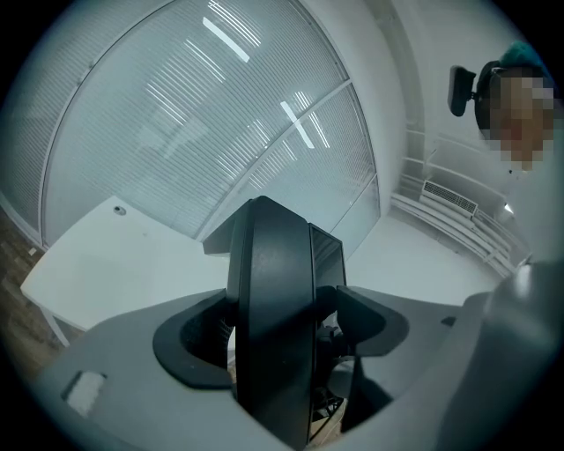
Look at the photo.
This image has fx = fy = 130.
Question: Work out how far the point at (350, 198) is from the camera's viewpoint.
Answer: 139.1 centimeters

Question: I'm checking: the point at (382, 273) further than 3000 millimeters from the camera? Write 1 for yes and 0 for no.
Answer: 0

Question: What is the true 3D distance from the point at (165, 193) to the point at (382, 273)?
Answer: 272.9 centimeters

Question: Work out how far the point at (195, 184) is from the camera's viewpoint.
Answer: 61.8 centimeters

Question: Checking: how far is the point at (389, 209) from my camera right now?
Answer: 227.6 centimeters

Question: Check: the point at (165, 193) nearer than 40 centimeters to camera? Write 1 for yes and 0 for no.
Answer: 0

